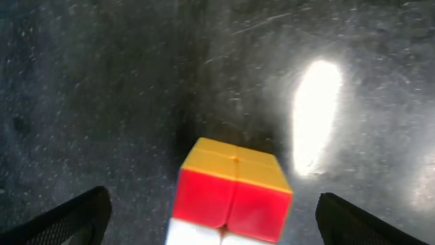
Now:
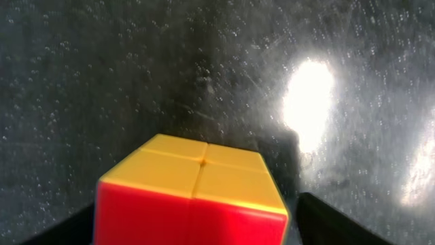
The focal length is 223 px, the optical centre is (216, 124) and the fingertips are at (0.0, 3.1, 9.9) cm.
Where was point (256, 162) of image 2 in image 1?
[271, 161]
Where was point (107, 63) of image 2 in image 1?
[164, 86]
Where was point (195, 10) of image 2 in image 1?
[230, 50]
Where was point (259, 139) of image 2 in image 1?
[272, 144]
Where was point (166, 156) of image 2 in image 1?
[212, 154]
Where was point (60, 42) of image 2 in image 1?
[131, 71]
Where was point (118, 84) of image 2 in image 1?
[171, 101]
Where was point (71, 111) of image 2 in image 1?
[135, 120]
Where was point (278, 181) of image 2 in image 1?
[286, 175]
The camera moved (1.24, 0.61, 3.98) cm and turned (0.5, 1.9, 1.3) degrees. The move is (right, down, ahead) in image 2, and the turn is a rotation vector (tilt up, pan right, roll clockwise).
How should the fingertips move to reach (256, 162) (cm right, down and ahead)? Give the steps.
In image 1: (271, 161)
Lens distortion: small
Without the rotation = (271, 161) rotated by (-0.5, -1.9, -1.3) degrees = (264, 162)
Shift in x = 264 − 256 = 8 px, too small to triangulate
Depth by eye ≈ 9.3 cm
Right of the camera = (x − centre x) × depth ÷ focal length = (256 − 216) × 9.3 ÷ 223 = 1.7 cm
Down from the camera = (y − centre y) × depth ÷ focal length = (162 − 124) × 9.3 ÷ 223 = 1.6 cm
Offset = (right, down, depth) − fingertips = (1.7, 1.6, 9.3) − (0.0, 3.1, 9.9) = (1.7, -1.5, -0.6) cm
Between the fingers? maybe
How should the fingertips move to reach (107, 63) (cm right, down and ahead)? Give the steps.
In image 1: (164, 86)
Lens distortion: small
Without the rotation = (164, 86) rotated by (-0.5, -1.9, -1.3) degrees = (155, 89)
Shift in x = 155 − 107 = 48 px
Pixels from centre = 155 − 216 = -61 px
Depth = (focal length × move right − pixels from centre × move ahead) ÷ shift = (223 × 1.24 − (-61) × 3.98) ÷ 48 = (276.52 − (-242.78)) ÷ 48 = 519.3 ÷ 48 = 10.8 cm
Right of the camera = (x − centre x) × depth ÷ focal length = (107 − 216) × 10.8 ÷ 223 = -5.3 cm
Down from the camera = (y − centre y) × depth ÷ focal length = (63 − 124) × 10.8 ÷ 223 = -3.0 cm
Offset = (right, down, depth) − fingertips = (-5.3, -3.0, 10.8) − (0.0, 3.1, 9.9) = (-5.3, -6.1, 0.9) cm
Between the fingers? no
